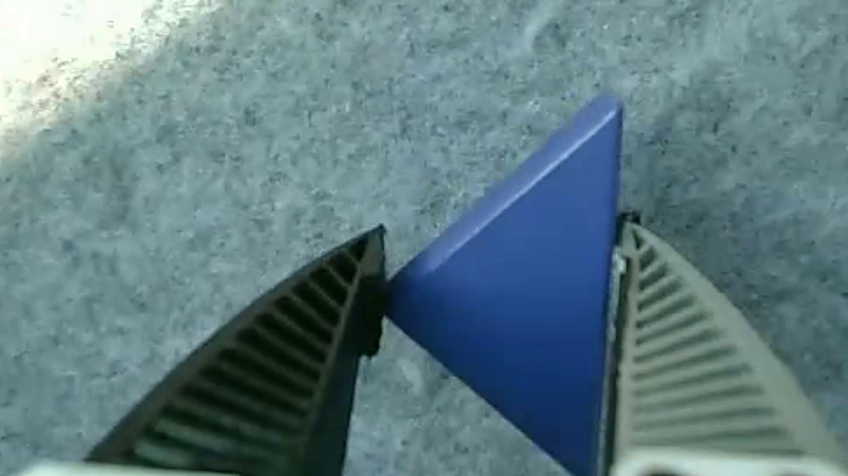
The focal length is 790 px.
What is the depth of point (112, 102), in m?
0.158
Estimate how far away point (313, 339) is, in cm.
10.2
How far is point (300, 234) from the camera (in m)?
0.165
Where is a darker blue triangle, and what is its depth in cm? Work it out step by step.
Pixel: (529, 292)
Endpoints: (395, 276), (608, 291)
Size in the image = √((608 − 395)² + (291 − 276)²) = 214 px
Physical size ≈ 3.4 cm
Depth = focal length × physical size ÷ size in the image = 790 × 3.4 ÷ 214 = 12.6 cm
